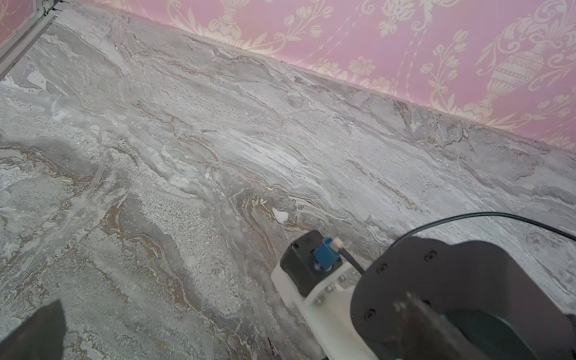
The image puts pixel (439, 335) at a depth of four inches.
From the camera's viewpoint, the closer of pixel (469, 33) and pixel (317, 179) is pixel (317, 179).
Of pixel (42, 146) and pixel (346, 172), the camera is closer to pixel (42, 146).
